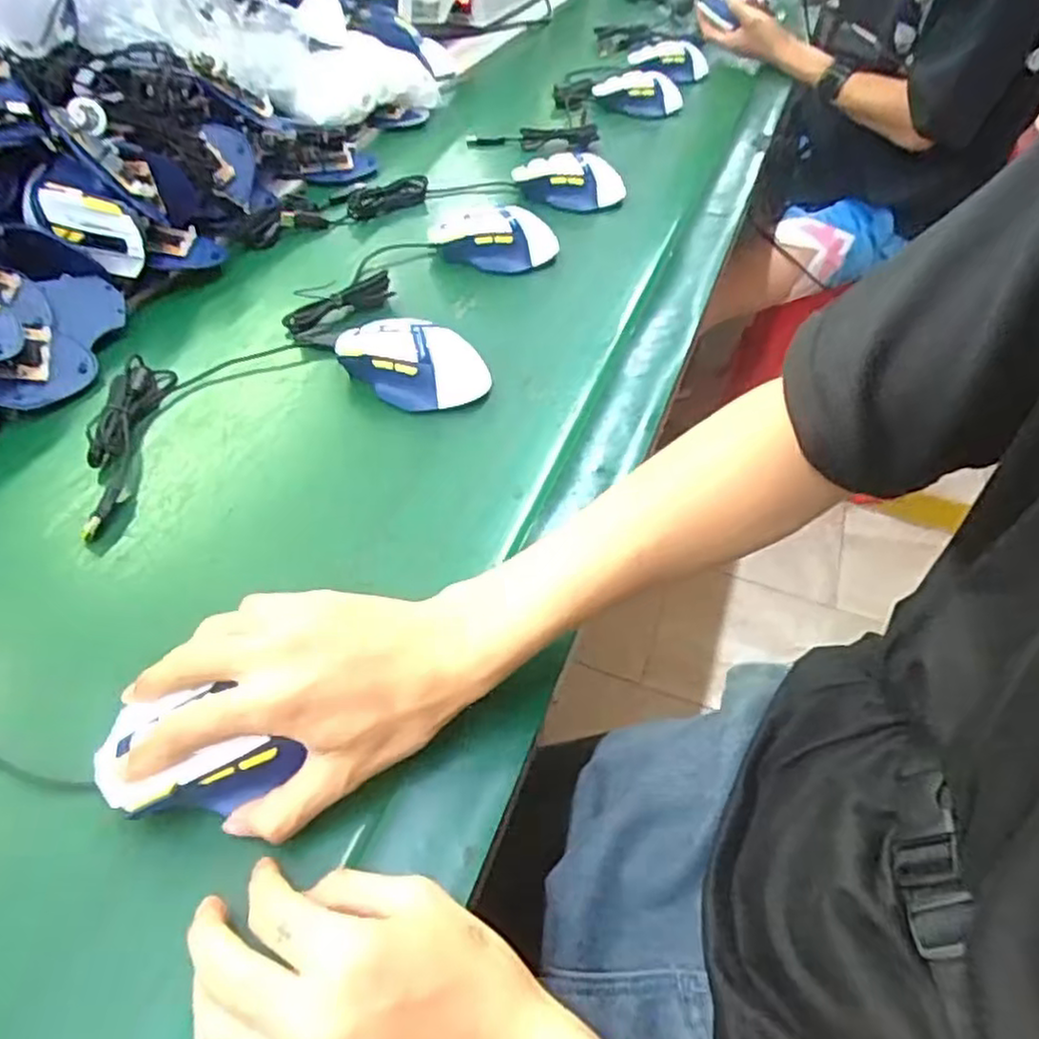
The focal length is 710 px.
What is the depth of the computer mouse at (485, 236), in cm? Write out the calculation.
Edges: (428, 240), (558, 240)
Real size ≈ 12.3 cm
Size in pixels = 558 - 428 = 130 px
Depth = focal length · real size / size in pixels = 710 · 12.3 / 130 = 67.2 cm
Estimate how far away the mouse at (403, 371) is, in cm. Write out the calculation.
Edges: (339, 363), (487, 364)
Real size ≈ 11.3 cm
Size in pixels = √((487 - 339)² + (364 - 363)²) = 148 px
Depth = focal length · real size / size in pixels = 710 · 11.3 / 148 = 54.2 cm
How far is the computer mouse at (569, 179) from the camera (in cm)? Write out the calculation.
Edges: (513, 181), (623, 181)
Real size ≈ 12.0 cm
Size in pixels = 623 - 513 = 110 px
Depth = focal length · real size / size in pixels = 710 · 12.0 / 110 = 77.5 cm
